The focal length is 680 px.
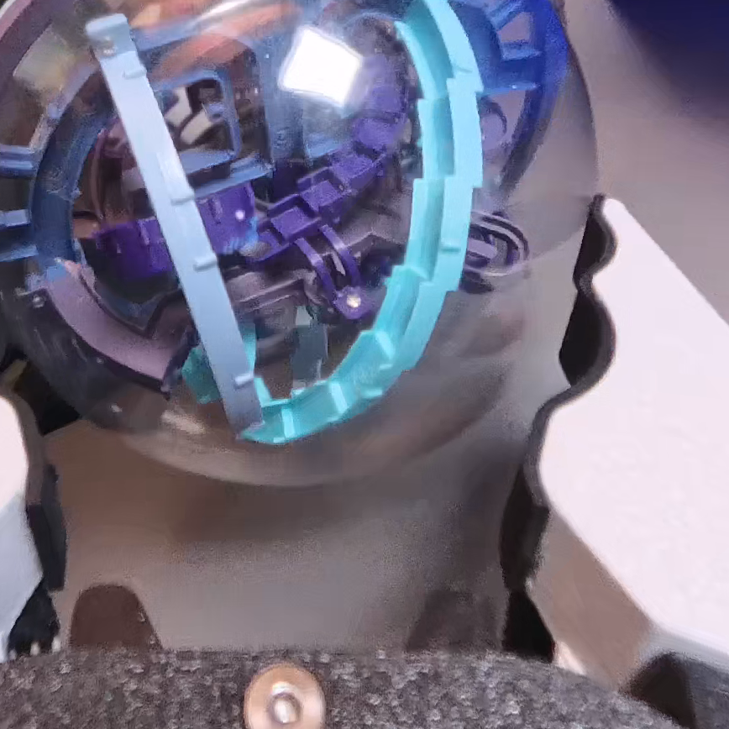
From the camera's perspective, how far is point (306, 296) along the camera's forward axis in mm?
127

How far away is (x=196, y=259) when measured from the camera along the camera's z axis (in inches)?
4.34

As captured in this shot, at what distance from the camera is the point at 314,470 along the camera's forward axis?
16.2 centimetres

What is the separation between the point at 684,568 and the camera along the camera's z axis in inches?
2.82

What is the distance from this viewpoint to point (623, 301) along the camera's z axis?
0.330 ft

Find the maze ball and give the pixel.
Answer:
[268,188]

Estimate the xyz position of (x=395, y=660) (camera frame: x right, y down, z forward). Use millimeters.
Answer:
(2, 22, 59)

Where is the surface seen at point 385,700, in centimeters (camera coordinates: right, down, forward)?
(0.1, 2.4, 5.6)

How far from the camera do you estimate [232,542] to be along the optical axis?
0.25 meters

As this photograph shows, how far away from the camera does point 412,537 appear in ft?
0.66

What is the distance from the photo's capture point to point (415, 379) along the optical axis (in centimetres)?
14.7
